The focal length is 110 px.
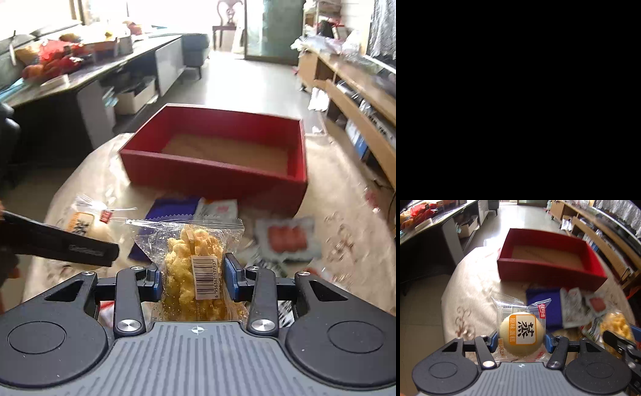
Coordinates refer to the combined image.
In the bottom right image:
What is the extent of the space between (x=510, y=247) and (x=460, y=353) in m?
0.315

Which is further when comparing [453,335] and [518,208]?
[518,208]

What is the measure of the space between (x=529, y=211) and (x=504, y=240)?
1.793 metres

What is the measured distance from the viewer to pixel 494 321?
0.221 m

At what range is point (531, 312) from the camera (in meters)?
0.126

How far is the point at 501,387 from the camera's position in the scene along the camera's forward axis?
0.139 feet

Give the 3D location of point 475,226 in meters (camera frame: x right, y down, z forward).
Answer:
(-0.371, -0.626, 0.675)

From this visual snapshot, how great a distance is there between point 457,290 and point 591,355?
11.38 inches

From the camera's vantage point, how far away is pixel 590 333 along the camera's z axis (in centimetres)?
19.8

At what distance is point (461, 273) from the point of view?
0.896 feet

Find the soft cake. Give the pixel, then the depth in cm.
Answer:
[521,334], 11.1 cm

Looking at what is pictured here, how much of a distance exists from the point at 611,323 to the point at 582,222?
83.5 centimetres

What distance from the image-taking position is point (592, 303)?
9.68 inches

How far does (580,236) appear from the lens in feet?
2.380

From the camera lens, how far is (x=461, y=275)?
26.9 cm

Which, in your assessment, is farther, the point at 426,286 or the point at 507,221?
the point at 507,221

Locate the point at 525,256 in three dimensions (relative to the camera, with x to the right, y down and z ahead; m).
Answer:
(0.010, -0.143, 0.314)

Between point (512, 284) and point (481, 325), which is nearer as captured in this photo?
point (481, 325)
